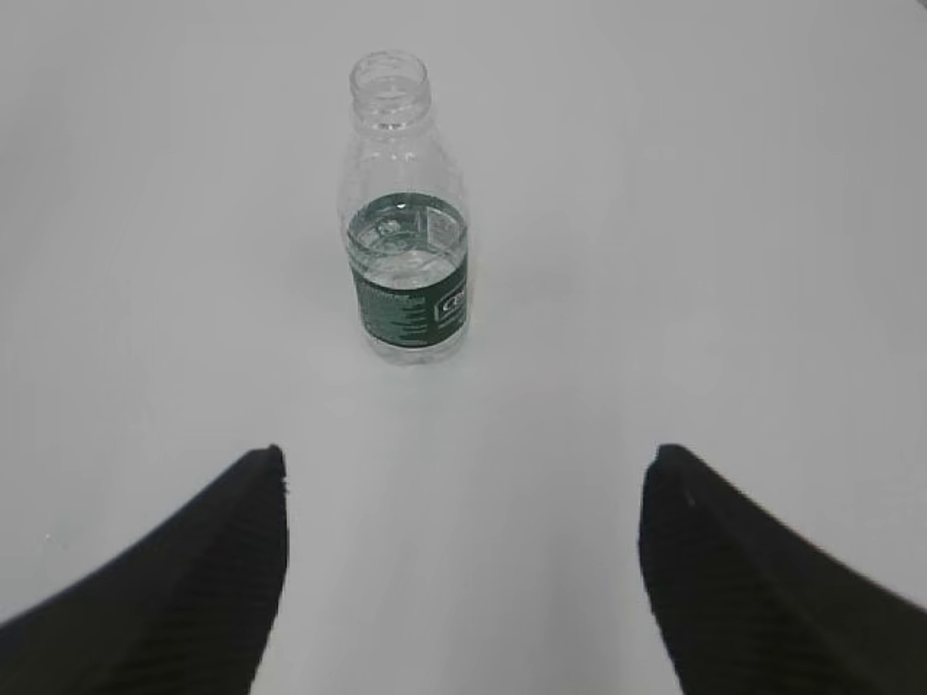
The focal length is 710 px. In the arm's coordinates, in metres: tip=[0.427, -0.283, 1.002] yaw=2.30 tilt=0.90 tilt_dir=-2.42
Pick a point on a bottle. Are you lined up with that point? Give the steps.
Bottle: pixel (400, 196)
Going straight down, the gripper lands at: (451, 605)
Offset right in the image ≈ -0.020 m
Offset up in the image ≈ 0.150 m
Image right, in the arm's axes = (cos(yaw), sin(yaw)) = (cos(2.30), sin(2.30)) = (-0.666, 0.746)
Image up, in the arm's axes = (-sin(yaw), cos(yaw)) = (-0.746, -0.666)
Move = offset right · image right + offset up · image up = -0.020 · (-0.666, 0.746) + 0.150 · (-0.746, -0.666) = (-0.099, -0.115) m
New position = tip + move = (0.427, -0.283) + (-0.099, -0.115) = (0.328, -0.398) m
Distance to move = √((-0.099)² + (-0.115)²) = 0.152 m
Lined up (within 0.02 m)? 0.152 ≥ 0.02, so no
